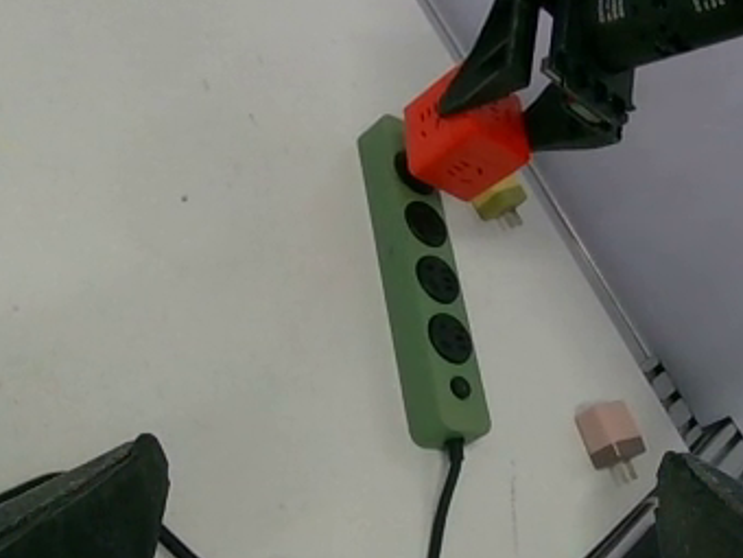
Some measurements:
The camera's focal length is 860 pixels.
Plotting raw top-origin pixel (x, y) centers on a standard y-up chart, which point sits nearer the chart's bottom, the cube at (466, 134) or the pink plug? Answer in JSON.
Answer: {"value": "the cube"}
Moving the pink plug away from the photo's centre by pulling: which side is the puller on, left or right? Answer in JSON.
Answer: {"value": "right"}
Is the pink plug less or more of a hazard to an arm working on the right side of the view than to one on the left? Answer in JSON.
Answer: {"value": "more"}
